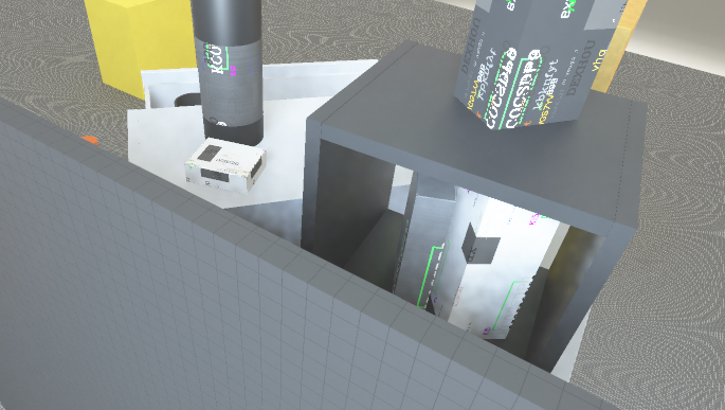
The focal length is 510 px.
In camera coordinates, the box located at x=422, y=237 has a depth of 50.1 cm.
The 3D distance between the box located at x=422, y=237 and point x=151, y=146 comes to 44.1 cm.
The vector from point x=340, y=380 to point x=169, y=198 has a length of 14.9 cm.
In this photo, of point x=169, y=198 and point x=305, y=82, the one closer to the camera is point x=169, y=198.
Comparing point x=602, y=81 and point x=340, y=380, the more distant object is point x=602, y=81.
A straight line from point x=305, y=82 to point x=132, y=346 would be 72.8 cm long.
